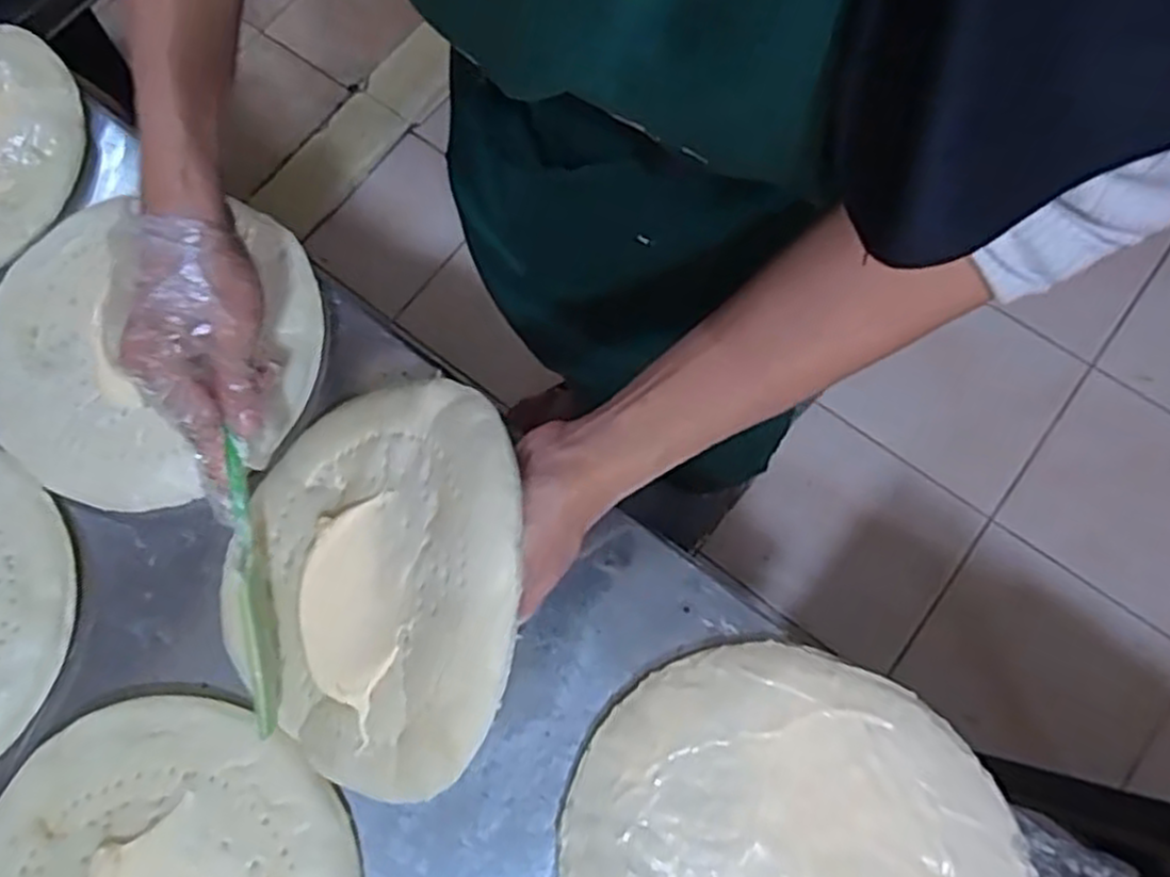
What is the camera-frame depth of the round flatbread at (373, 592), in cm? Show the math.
Opposite edges: (375, 390), (421, 801)
Actual span across the line of sight ≈ 20.0 cm
Span in pixels = sqrt((421 - 375)^2 + (801 - 390)^2) = 414 px
Focal length ≈ 810 px
Depth = focal length * actual span / span in pixels = 810 * 20.0 / 414 = 39.1 cm
